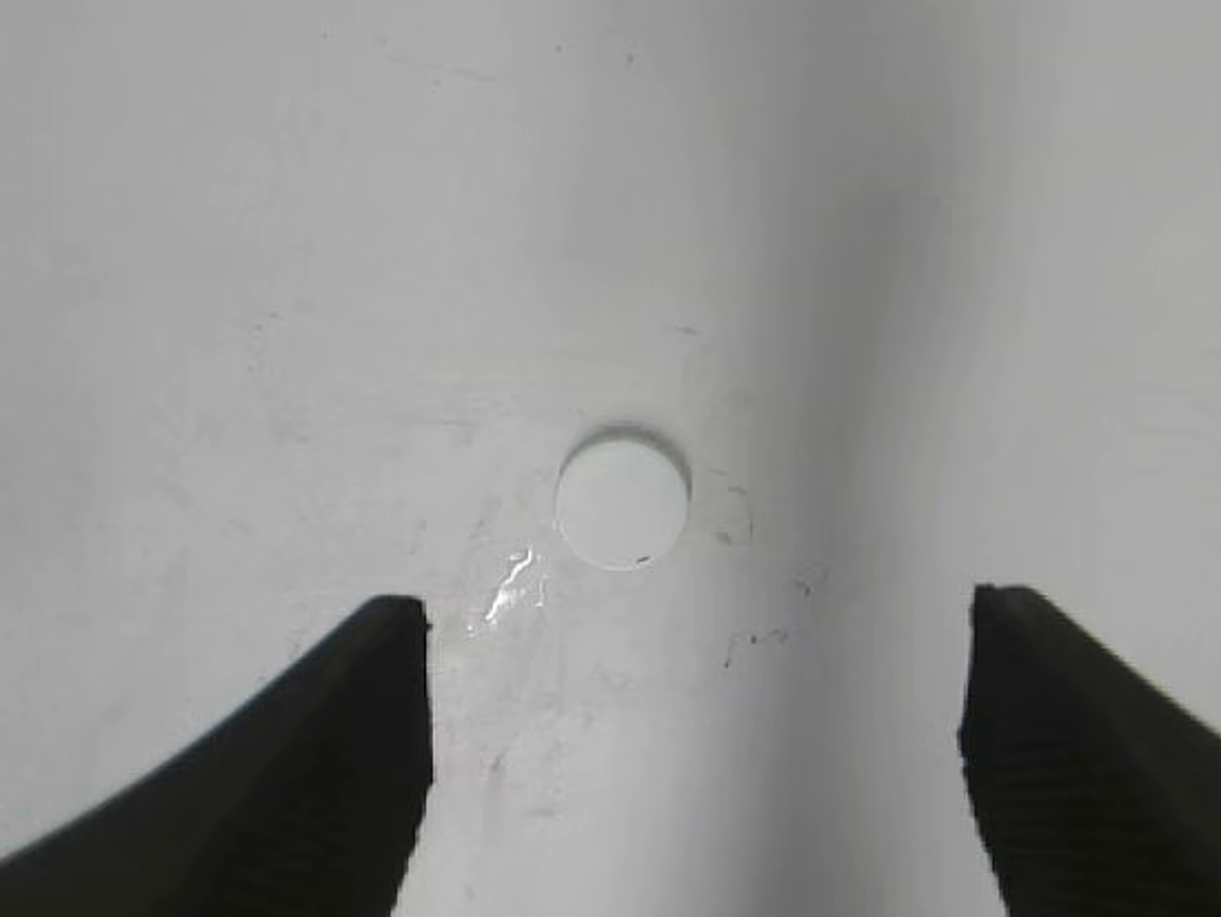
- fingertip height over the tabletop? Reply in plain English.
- The fingertips are 19.6 centimeters off the tabletop.
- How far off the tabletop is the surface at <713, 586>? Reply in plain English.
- Relative to the tabletop, the height of the surface at <713, 586> is 0.0 centimeters.
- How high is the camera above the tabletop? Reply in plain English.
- The lens's height over the tabletop is 31.2 centimeters.
